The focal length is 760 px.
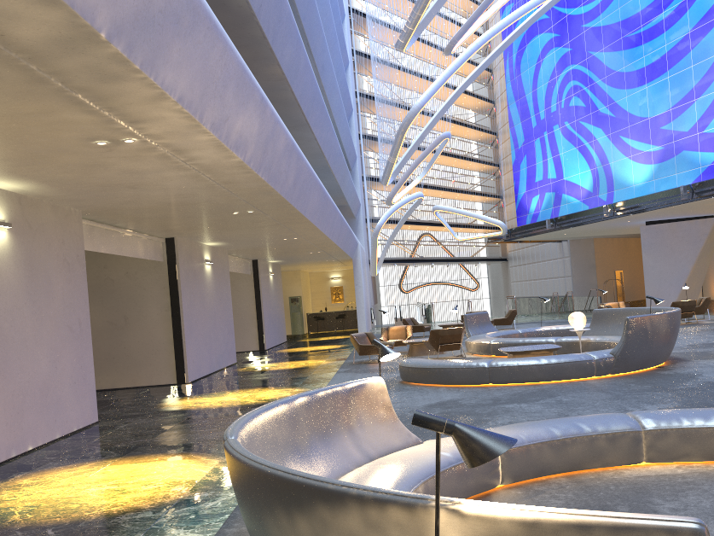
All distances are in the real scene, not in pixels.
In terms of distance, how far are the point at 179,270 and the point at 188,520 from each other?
12.3 m

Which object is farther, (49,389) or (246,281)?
(246,281)

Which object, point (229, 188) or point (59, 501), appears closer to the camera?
point (59, 501)

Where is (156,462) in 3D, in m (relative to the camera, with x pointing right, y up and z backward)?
(-2.27, -2.20, -8.54)

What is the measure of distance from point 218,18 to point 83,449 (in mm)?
7709

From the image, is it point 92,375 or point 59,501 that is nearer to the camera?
point 59,501

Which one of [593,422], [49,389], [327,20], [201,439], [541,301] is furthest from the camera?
[541,301]

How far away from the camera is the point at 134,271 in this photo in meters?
17.8

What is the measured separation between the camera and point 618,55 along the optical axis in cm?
3293

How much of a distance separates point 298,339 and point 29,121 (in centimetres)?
2868

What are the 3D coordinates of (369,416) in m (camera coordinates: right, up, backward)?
(0.10, -1.20, -6.07)

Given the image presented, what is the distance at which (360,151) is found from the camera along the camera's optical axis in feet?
163

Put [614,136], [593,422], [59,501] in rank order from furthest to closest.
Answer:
1. [614,136]
2. [59,501]
3. [593,422]

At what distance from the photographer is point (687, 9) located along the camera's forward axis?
1123 inches

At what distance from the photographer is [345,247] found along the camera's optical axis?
2853 centimetres

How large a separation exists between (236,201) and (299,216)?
310cm

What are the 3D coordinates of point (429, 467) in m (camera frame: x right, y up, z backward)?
(0.53, -1.45, -5.46)

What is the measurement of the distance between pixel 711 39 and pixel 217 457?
25.9m

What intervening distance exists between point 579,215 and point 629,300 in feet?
61.9

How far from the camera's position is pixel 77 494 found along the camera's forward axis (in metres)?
7.26

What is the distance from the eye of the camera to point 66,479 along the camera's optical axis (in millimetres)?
8017

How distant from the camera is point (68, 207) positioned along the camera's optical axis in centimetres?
1194

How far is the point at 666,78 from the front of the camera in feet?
98.1
